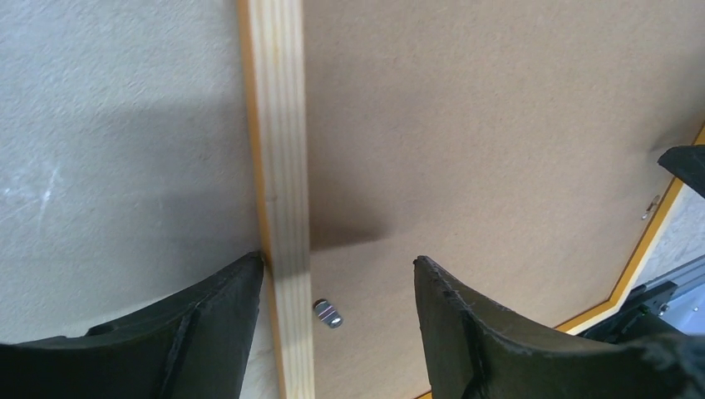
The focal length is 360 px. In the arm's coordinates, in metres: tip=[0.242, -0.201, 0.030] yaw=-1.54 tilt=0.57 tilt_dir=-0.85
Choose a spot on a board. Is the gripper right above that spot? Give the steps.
Board: pixel (482, 124)
Where the gripper would land: (326, 245)
Gap right in the picture ≈ 0.081 m
Gap up in the picture ≈ 0.046 m
Picture right, in the arm's axes = (cos(yaw), sin(yaw)) = (cos(-1.54), sin(-1.54)) = (0.031, -1.000)
Picture up, in the arm's axes = (-sin(yaw), cos(yaw)) = (1.000, 0.031)
Move = gap right × picture right + gap up × picture up = 0.081 × (0.031, -1.000) + 0.046 × (1.000, 0.031) = (0.049, -0.080) m
Target = tip + move = (0.242, -0.201) + (0.049, -0.080) = (0.291, -0.281) m
Distance to move = √(0.049² + (-0.080)²) = 0.094 m
Lined up (within 0.02 m)? 0.094 ≥ 0.02, so no
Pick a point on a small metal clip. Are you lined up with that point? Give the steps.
Small metal clip: pixel (327, 314)
Where the gripper would land: (326, 245)
Gap right in the picture ≈ 0.000 m
Gap up in the picture ≈ -0.042 m
Picture right, in the arm's axes = (cos(yaw), sin(yaw)) = (cos(-1.54), sin(-1.54)) = (0.031, -1.000)
Picture up, in the arm's axes = (-sin(yaw), cos(yaw)) = (1.000, 0.031)
Move = gap right × picture right + gap up × picture up = 0.000 × (0.031, -1.000) + (-0.042) × (1.000, 0.031) = (-0.042, -0.001) m
Target = tip + move = (0.242, -0.201) + (-0.042, -0.001) = (0.200, -0.202) m
Distance to move = √((-0.042)² + (-0.001)²) = 0.042 m
Lined up (within 0.02 m)? 0.042 ≥ 0.02, so no
